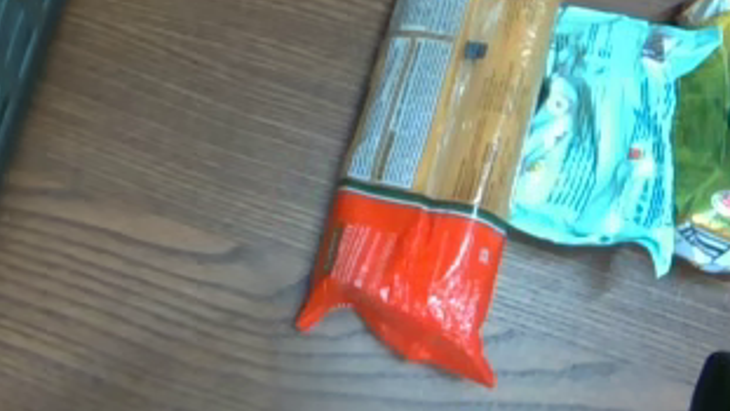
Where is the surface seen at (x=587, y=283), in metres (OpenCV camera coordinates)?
(0.103, 0.035, 0.378)

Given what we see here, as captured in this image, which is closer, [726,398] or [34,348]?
[726,398]

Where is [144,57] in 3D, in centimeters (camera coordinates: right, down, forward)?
(-11.6, -7.8, 38.7)

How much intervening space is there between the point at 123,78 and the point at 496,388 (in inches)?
9.35

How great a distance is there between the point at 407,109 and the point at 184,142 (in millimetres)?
114

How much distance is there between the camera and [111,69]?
384mm

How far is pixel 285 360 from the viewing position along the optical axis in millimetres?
362

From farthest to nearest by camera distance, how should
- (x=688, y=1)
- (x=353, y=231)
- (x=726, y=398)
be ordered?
(x=688, y=1) > (x=353, y=231) > (x=726, y=398)

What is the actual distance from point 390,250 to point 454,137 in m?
0.058

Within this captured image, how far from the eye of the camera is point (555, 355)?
37.1 cm

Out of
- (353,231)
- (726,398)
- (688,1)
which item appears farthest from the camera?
(688,1)

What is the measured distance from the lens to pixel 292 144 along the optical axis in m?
0.383

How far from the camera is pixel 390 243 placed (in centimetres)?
33.6

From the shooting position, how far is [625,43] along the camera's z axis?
1.187 feet

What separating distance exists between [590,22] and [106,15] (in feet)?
0.819

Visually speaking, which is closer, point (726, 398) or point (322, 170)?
point (726, 398)

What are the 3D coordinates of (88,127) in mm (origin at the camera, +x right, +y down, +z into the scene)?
(-143, -39, 378)

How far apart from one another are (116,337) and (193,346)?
0.123 feet

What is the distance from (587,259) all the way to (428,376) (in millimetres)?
94

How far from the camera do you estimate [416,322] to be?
1.084 feet

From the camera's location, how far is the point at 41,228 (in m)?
0.367

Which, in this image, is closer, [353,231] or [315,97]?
[353,231]

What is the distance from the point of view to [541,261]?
0.379 metres
